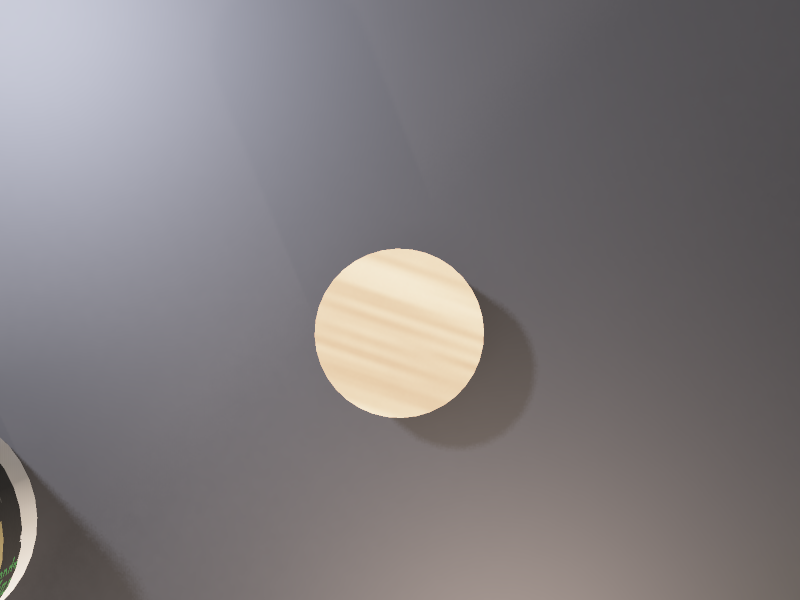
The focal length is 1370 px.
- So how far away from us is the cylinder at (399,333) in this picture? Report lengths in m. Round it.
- around 0.32 meters
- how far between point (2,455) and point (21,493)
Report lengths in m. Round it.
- around 0.01 meters
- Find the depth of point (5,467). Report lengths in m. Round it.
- around 0.35 meters
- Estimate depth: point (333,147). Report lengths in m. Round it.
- around 0.36 meters
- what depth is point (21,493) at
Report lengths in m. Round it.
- around 0.35 meters
